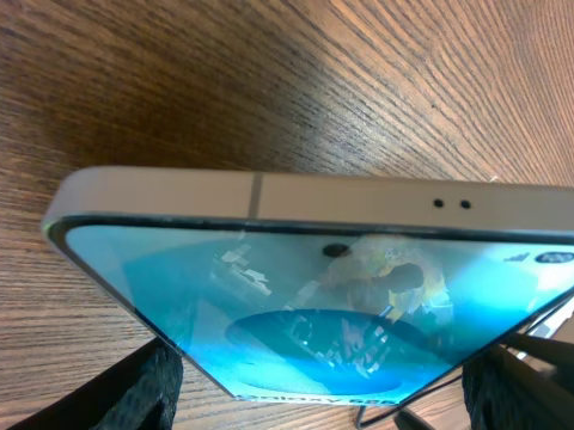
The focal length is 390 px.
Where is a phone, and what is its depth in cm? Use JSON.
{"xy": [325, 286], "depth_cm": 6.1}
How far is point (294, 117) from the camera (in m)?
0.106
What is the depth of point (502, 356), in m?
0.079
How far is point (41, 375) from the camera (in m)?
0.103
